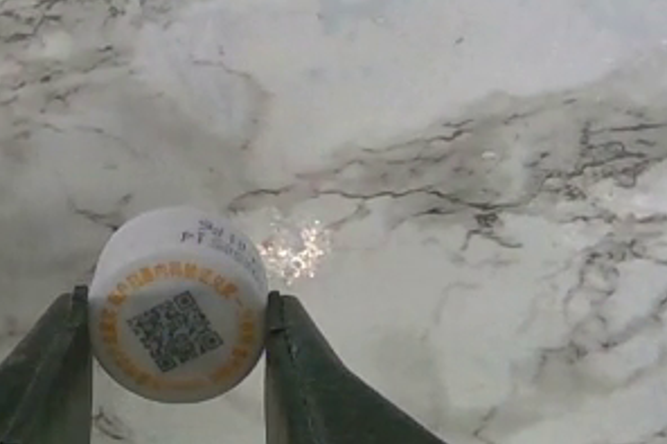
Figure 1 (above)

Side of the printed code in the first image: left.
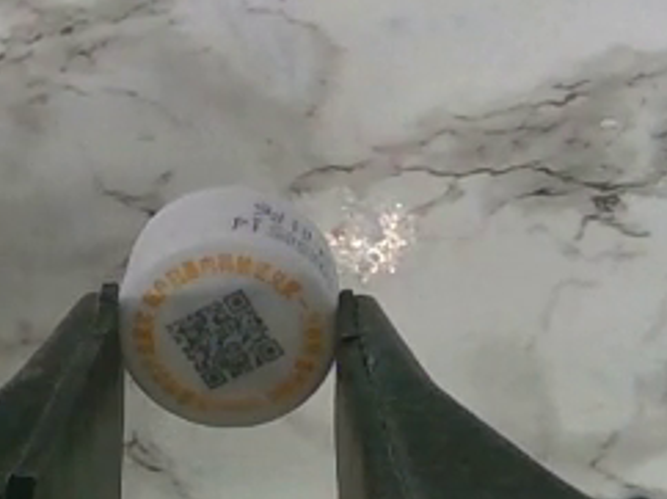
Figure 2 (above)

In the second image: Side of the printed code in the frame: left.
